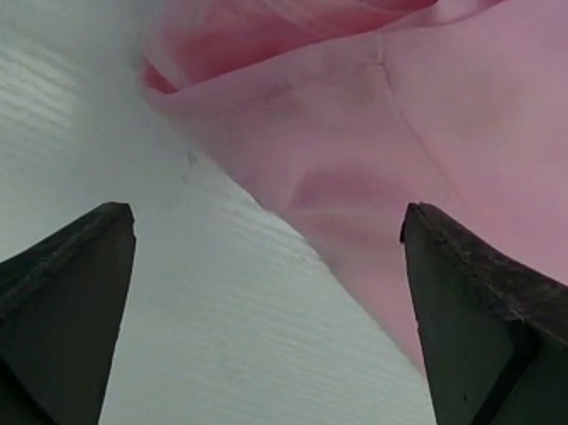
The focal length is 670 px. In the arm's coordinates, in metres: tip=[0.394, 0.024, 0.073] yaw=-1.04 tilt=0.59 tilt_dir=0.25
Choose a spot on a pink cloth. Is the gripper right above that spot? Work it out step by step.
Pink cloth: pixel (531, 12)
Spot straight below the gripper: (241, 141)
Gap right in the picture ≈ 0.089 m
Gap up in the picture ≈ 0.036 m
Picture right, in the arm's axes = (cos(yaw), sin(yaw)) = (cos(-1.04), sin(-1.04)) = (0.506, -0.862)
Picture up, in the arm's axes = (-sin(yaw), cos(yaw)) = (0.862, 0.506)
Move = gap right × picture right + gap up × picture up = 0.089 × (0.506, -0.862) + 0.036 × (0.862, 0.506) = (0.076, -0.059) m
New position = tip + move = (0.394, 0.024) + (0.076, -0.059) = (0.470, -0.035) m
Distance to move = √(0.076² + (-0.059)²) = 0.096 m
Lined up (within 0.02 m)? 0.096 ≥ 0.02, so no
